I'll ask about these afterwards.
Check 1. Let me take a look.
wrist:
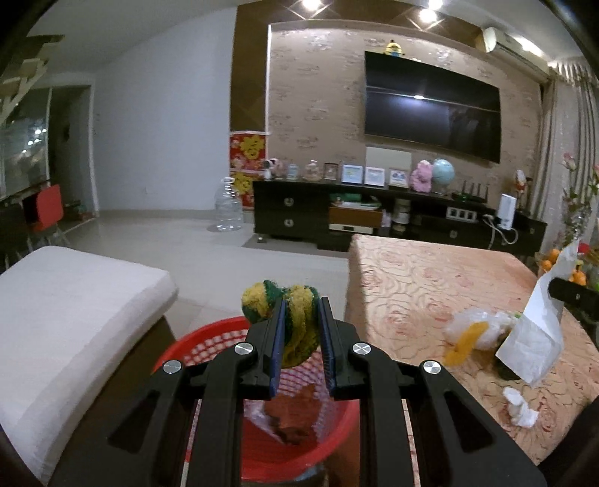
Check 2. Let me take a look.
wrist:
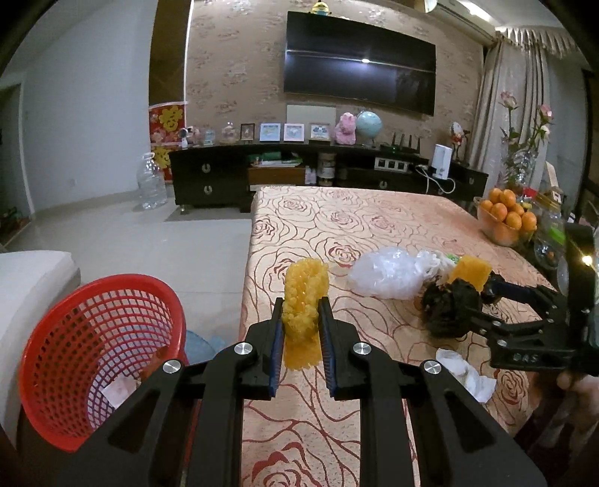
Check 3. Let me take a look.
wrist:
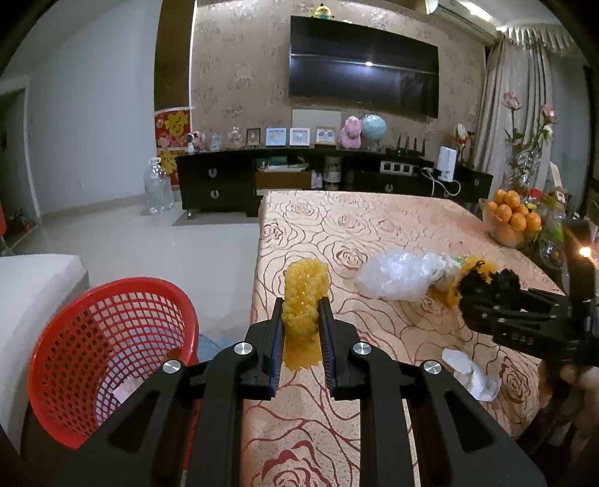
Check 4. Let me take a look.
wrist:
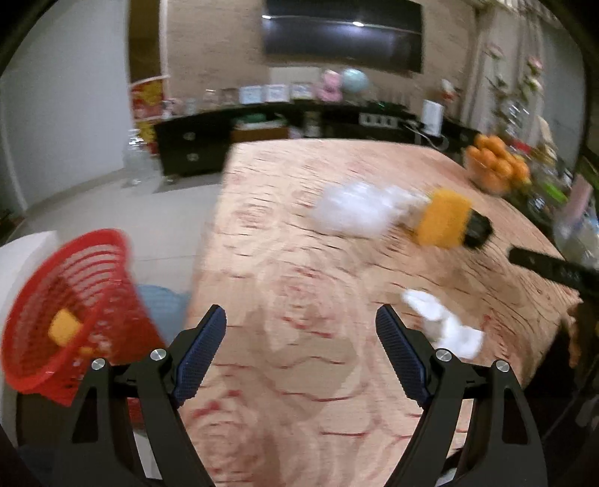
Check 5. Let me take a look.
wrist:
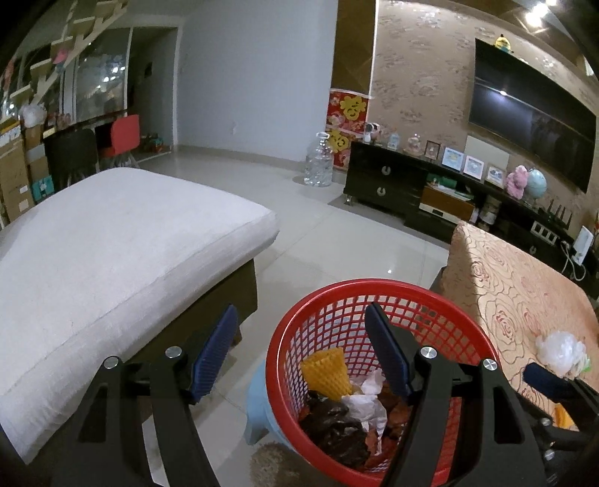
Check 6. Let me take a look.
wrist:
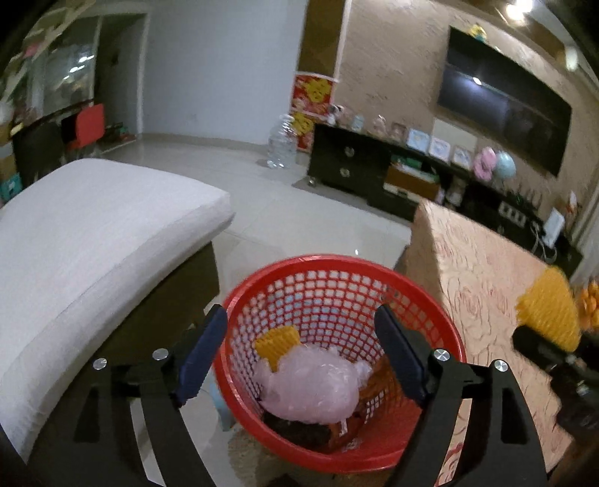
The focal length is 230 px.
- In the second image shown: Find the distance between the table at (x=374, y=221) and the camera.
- approx. 49 cm
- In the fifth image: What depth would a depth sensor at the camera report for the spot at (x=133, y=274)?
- approx. 24 cm
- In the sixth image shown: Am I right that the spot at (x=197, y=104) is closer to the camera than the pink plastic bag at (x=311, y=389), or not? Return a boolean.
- false
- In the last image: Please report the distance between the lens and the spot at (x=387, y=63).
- approx. 120 cm
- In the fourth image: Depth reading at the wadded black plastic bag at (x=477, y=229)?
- approx. 24 cm
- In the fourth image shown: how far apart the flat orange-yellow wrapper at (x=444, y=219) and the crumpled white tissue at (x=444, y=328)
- approx. 14 cm
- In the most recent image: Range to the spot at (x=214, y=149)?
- approx. 204 cm
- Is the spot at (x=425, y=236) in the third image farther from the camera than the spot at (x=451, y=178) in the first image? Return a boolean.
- false
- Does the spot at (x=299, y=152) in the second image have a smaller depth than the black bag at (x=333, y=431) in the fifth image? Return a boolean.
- false
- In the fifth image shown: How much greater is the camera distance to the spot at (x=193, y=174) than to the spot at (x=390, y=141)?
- approx. 66 cm
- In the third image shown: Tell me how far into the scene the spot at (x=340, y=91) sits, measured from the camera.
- approx. 135 cm
